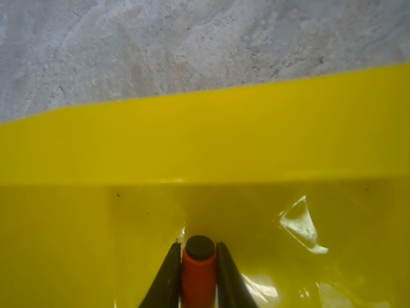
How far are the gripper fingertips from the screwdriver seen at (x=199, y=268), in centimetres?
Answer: roughly 2.1 cm
